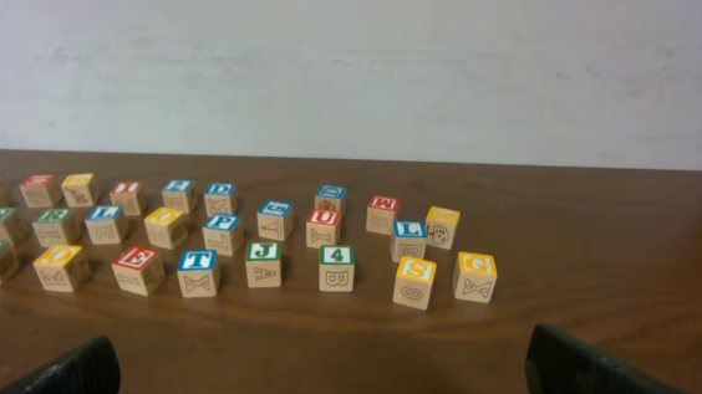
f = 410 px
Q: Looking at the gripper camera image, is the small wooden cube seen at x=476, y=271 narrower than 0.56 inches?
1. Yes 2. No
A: 2.
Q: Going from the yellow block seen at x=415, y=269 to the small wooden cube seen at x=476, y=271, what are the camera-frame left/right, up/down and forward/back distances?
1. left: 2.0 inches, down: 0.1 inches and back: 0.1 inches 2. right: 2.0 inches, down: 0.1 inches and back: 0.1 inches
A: 2.
